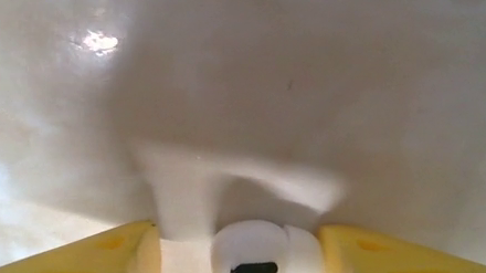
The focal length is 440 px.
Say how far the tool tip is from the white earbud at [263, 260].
About 0.9 centimetres.
